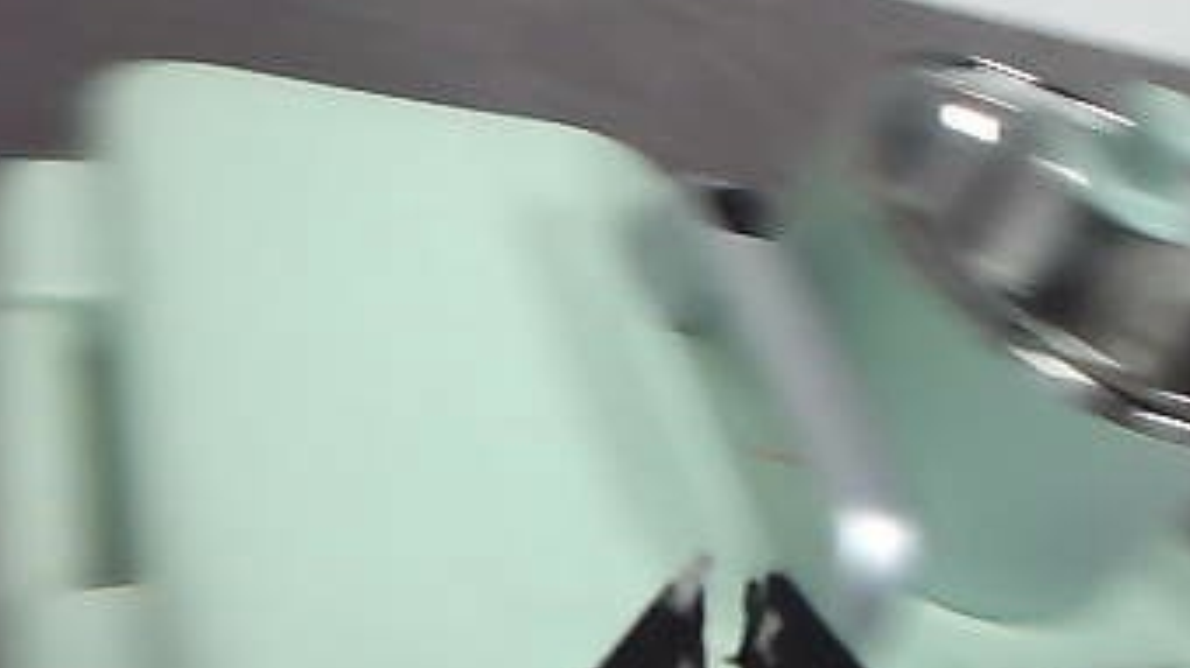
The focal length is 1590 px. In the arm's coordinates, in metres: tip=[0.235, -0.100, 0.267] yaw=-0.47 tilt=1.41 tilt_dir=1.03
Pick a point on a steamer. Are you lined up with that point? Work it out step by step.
Steamer: pixel (1051, 358)
Going straight down, the gripper lands: below the picture
Offset right in the picture ≈ 0.127 m
Offset up in the picture ≈ 0.235 m
Picture right, in the arm's axes = (cos(yaw), sin(yaw)) = (cos(-0.47), sin(-0.47)) = (0.892, -0.453)
Picture up, in the arm's axes = (-sin(yaw), cos(yaw)) = (0.453, 0.892)
Move = offset right × picture right + offset up × picture up = 0.127 × (0.892, -0.453) + 0.235 × (0.453, 0.892) = (0.220, 0.152) m
New position = tip + move = (0.235, -0.100) + (0.220, 0.152) = (0.455, 0.052) m
Distance to move = √(0.220² + 0.152²) = 0.267 m
Lined up (within 0.02 m)? 0.267 ≥ 0.02, so no
